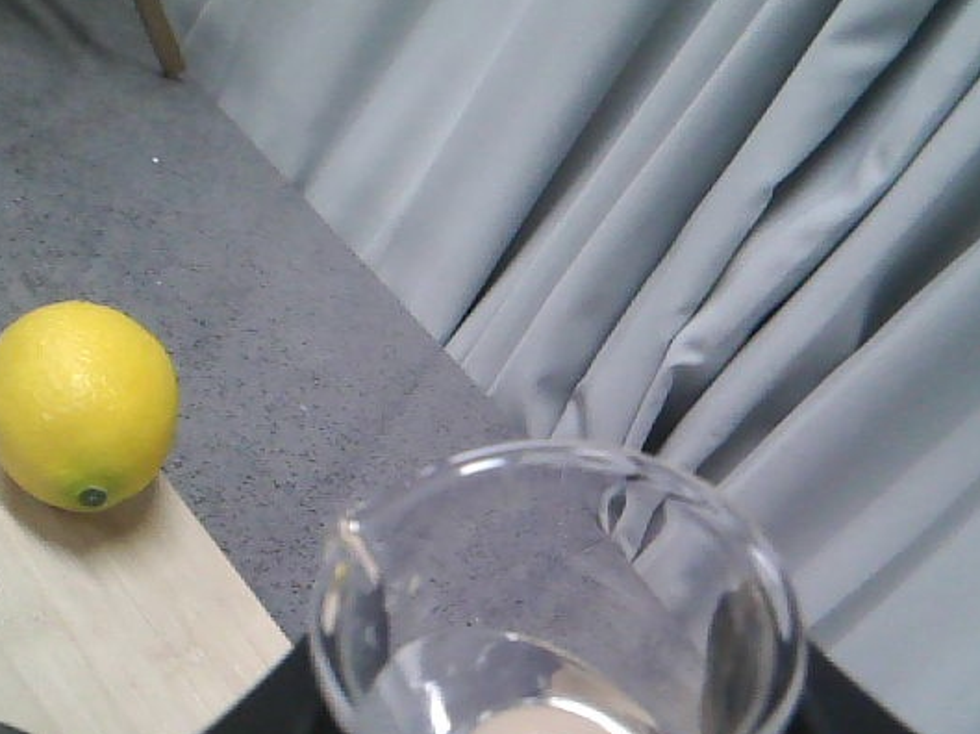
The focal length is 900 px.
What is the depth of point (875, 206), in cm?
55.7
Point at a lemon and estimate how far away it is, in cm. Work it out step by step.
Pixel: (80, 382)
Edge pixels: (79, 301), (79, 510)
Span in the image = 510 - 301 = 209 px
Real span ~ 7.7 cm
Depth = focal length * real span / span in the image = 900 * 7.7 / 209 = 33.2 cm
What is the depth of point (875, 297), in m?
0.564
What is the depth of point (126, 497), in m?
0.333
